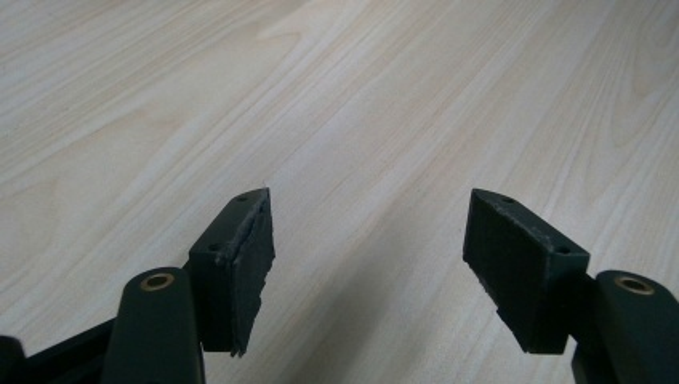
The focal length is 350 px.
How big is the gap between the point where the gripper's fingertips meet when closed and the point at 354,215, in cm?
3.5

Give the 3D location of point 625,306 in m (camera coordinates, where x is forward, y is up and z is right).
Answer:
(0.060, -0.020, 0.050)

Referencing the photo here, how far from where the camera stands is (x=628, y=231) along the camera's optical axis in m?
0.158

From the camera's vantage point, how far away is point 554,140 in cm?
17.6

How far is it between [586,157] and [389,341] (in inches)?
5.33

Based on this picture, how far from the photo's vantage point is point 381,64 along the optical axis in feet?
0.605

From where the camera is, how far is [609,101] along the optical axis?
0.190 meters

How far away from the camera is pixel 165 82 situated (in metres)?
0.166

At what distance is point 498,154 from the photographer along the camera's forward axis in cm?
16.9

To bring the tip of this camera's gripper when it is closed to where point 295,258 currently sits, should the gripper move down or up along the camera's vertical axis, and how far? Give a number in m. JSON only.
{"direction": "down", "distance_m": 0.019}

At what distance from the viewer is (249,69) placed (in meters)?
0.175

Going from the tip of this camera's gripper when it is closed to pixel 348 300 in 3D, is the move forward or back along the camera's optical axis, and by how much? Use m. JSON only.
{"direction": "forward", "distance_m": 0.021}

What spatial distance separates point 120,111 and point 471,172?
0.164 m

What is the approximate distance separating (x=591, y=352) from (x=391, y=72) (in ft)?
0.499

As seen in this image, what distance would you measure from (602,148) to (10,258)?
265 mm

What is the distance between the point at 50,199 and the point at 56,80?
0.061m

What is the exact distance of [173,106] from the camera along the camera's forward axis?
0.161 m

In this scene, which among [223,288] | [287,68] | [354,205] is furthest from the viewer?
[287,68]

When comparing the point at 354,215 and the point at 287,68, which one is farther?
the point at 287,68

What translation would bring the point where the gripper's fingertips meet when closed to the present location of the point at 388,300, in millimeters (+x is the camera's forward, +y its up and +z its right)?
(22, -35, 9)

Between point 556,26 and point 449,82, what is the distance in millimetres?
90

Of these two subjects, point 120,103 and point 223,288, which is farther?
point 120,103

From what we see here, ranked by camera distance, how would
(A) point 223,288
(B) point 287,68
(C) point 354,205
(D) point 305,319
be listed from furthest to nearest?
1. (B) point 287,68
2. (C) point 354,205
3. (D) point 305,319
4. (A) point 223,288

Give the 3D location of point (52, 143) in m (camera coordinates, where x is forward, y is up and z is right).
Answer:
(0.148, 0.021, -0.123)

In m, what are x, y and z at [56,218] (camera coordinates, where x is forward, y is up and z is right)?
(0.135, -0.010, -0.111)

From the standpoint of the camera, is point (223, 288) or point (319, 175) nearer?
point (223, 288)

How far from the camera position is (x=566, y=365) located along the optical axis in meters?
0.129
